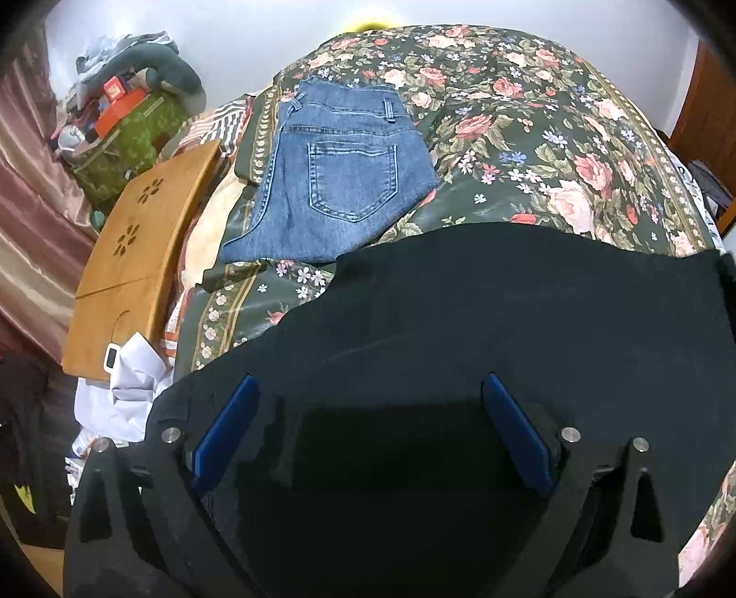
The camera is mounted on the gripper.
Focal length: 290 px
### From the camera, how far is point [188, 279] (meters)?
Approx. 0.288 meters

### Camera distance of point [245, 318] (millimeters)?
Approx. 258 millimeters

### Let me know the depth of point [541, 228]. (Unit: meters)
Approx. 0.158 meters

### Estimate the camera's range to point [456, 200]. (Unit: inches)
Approx. 8.1 inches

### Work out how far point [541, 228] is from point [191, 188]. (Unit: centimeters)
Approx. 53.4 centimeters

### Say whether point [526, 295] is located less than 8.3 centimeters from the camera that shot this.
No

